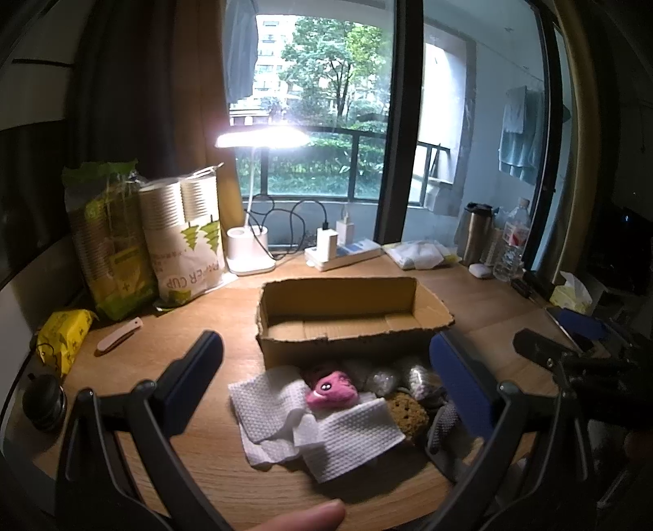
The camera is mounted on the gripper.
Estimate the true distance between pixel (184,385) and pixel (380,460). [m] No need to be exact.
My estimate is 0.23 m.
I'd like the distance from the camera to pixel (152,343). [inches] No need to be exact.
It's about 12 in away.
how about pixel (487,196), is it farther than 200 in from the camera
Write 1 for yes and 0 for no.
0
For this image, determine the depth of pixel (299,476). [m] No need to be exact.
Depth: 0.18 m.
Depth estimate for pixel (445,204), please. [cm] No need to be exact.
224 cm.
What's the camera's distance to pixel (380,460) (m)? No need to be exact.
That's 0.20 m.
